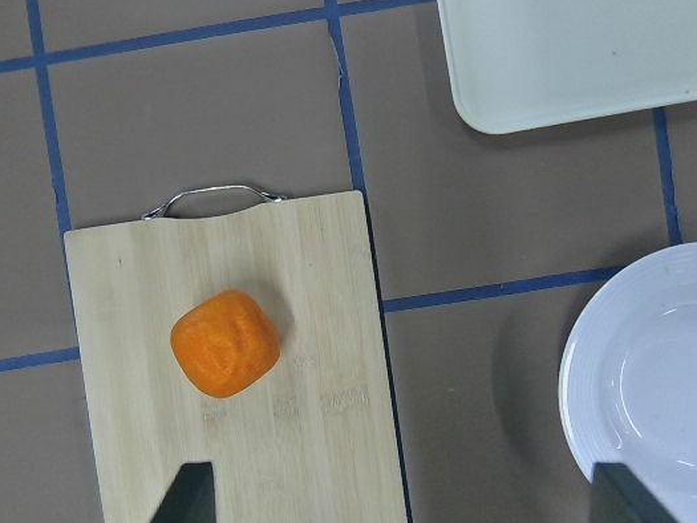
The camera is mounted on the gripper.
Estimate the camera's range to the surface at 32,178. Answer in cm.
About 50 cm
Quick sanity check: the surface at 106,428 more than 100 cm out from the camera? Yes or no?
No
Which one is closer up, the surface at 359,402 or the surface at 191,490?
The surface at 191,490
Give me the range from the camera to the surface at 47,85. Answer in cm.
About 50 cm
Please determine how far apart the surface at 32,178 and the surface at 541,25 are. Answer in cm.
About 43 cm
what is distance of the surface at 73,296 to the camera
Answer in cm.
About 49 cm
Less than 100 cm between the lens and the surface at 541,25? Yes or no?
Yes
